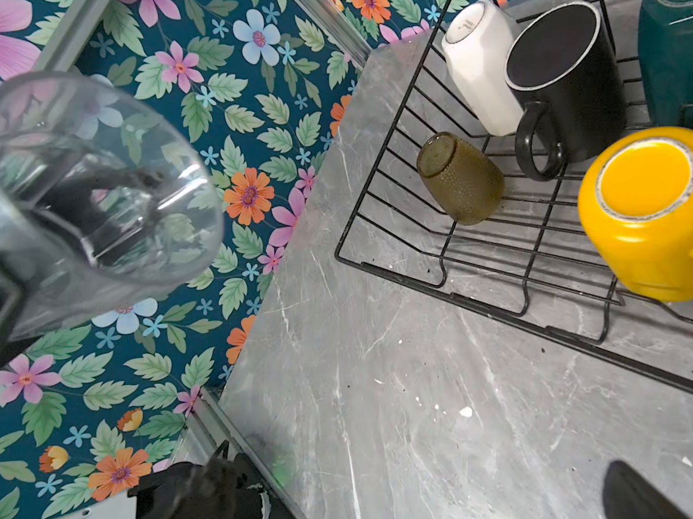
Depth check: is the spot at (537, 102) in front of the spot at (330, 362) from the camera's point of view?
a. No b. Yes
b
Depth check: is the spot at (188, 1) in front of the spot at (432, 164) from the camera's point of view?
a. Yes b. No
b
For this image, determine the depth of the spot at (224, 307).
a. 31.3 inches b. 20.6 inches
a
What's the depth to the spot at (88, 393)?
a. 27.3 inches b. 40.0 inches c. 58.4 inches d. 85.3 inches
a
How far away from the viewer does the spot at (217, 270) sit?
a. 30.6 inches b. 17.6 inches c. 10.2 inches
a
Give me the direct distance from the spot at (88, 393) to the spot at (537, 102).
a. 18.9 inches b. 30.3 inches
b
